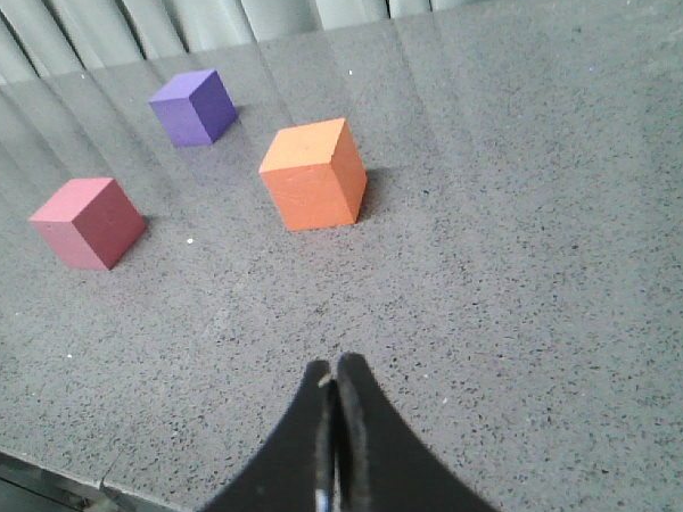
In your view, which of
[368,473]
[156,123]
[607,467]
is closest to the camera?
[368,473]

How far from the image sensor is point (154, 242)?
1.715ft

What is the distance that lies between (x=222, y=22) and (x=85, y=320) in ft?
1.89

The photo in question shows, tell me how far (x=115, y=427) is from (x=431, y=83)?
416mm

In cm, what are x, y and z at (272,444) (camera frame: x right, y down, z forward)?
(-1.0, 2.7, 8.2)

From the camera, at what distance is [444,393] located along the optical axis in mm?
294

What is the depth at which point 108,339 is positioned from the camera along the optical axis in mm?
435

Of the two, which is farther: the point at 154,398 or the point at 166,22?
the point at 166,22

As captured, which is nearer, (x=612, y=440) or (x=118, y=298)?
(x=612, y=440)

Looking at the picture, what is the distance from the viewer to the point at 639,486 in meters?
0.23

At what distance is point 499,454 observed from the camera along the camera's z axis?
260mm

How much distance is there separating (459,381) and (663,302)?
111 millimetres

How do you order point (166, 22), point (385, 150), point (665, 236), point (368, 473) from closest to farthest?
1. point (368, 473)
2. point (665, 236)
3. point (385, 150)
4. point (166, 22)

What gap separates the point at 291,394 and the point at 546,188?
0.22 meters

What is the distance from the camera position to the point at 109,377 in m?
0.40

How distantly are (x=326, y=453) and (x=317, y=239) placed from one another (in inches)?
14.18

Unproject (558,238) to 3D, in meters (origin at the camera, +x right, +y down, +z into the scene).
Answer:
(0.133, -0.011, 0.344)

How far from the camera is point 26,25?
3.494 feet

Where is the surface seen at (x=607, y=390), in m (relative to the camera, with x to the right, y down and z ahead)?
(0.124, 0.063, 0.263)

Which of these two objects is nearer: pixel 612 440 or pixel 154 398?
pixel 612 440

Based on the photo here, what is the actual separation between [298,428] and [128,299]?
418 mm

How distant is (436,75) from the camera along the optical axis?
0.56 meters

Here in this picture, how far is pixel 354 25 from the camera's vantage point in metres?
0.77
